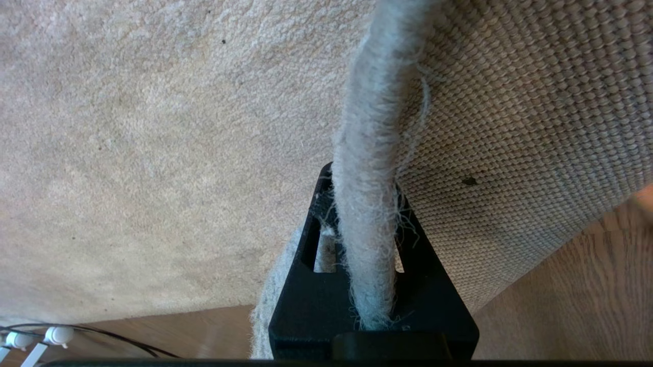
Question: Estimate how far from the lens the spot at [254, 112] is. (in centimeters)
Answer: 23.7 centimeters

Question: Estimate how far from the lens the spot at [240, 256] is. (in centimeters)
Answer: 38.6 centimeters

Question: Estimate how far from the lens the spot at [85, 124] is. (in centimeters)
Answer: 27.2 centimeters

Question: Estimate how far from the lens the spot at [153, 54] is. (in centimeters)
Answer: 21.7 centimeters

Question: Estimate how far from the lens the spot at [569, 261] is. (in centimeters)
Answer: 34.4 centimeters

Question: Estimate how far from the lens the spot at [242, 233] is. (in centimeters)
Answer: 35.2 centimeters

